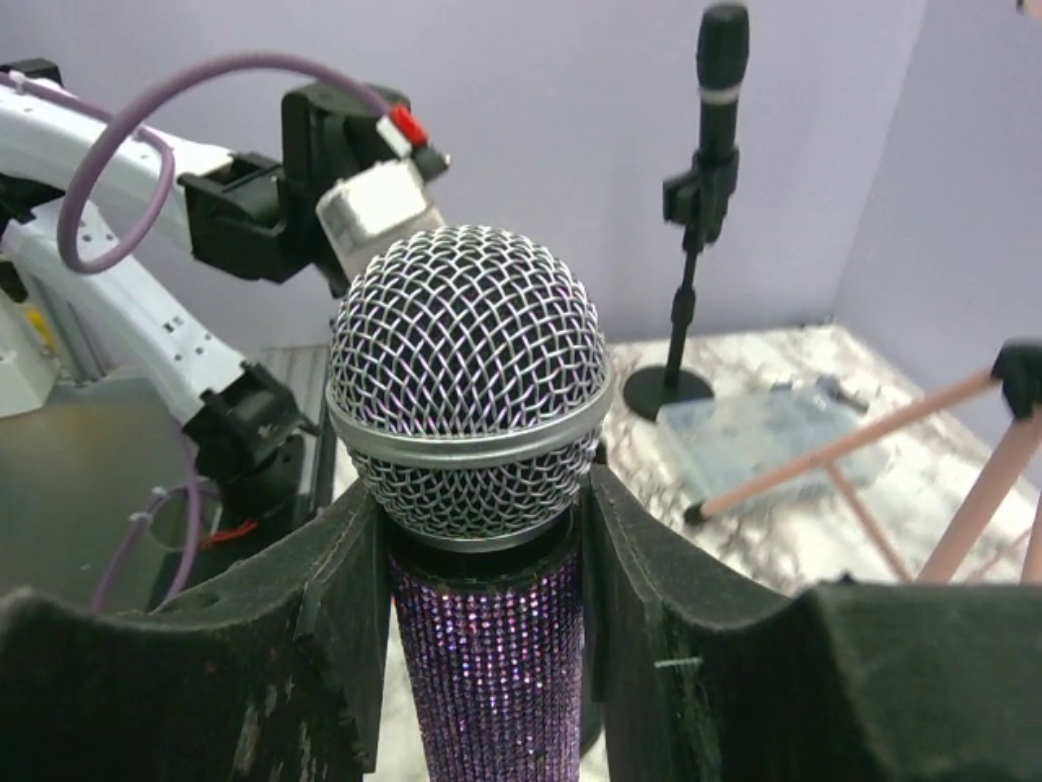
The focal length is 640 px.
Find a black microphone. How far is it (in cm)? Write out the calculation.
Pixel: (728, 52)
Edges: (700, 83), (741, 83)
Size in pixels = 741 - 700 = 41 px
Real size ≈ 3.5 cm
Distance = focal length × real size / size in pixels = 640 × 3.5 / 41 = 54.6 cm
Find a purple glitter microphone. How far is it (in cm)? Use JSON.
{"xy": [468, 395], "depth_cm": 10.8}
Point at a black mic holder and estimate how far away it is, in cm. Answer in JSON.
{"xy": [696, 196], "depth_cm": 59.8}
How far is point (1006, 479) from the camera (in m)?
0.411
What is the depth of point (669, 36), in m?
0.712
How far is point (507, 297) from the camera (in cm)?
11.2
